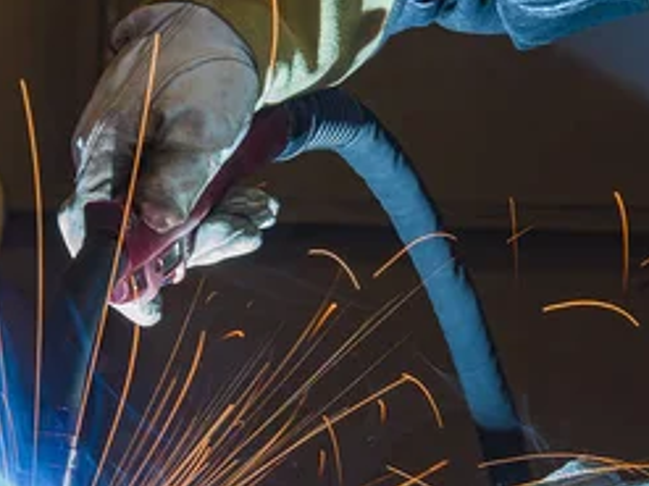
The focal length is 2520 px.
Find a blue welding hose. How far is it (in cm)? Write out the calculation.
Position in the image: (426, 258)
Edges: (327, 90), (526, 479)
Size in the image = √((526 − 327)² + (479 − 90)²) = 437 px
True size ≈ 30.6 cm
Distance = focal length × true size ÷ size in the image = 2520 × 30.6 ÷ 437 = 176.5 cm
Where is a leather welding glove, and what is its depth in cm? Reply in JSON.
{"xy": [240, 45], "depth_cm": 156.4}
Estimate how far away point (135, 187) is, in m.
1.523
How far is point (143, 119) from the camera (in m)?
1.536
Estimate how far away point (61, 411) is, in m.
1.427
